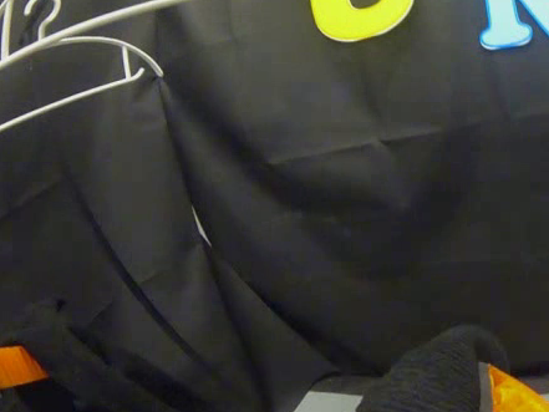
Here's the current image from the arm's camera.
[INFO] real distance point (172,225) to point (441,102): 33.7 inches.
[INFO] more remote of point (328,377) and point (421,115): Point (328,377).
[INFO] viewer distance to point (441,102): 30.2 inches.
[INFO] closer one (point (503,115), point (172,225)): Point (503,115).
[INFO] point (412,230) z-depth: 36.5 inches.
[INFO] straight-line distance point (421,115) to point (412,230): 12.7 inches.
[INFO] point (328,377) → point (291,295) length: 20.2 inches.
